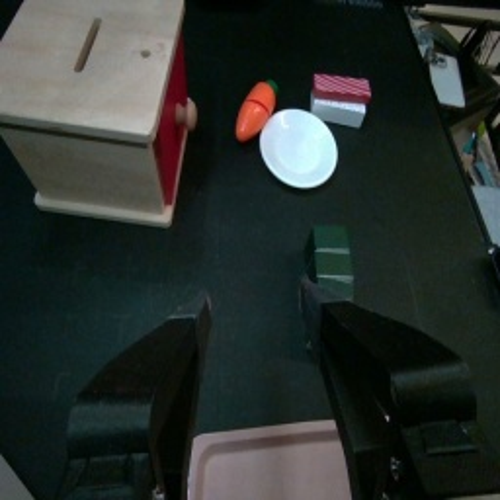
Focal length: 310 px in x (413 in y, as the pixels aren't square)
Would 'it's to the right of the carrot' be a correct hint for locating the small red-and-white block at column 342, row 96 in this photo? Yes
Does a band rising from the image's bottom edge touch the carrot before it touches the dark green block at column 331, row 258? No
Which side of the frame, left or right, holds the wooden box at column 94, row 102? Left
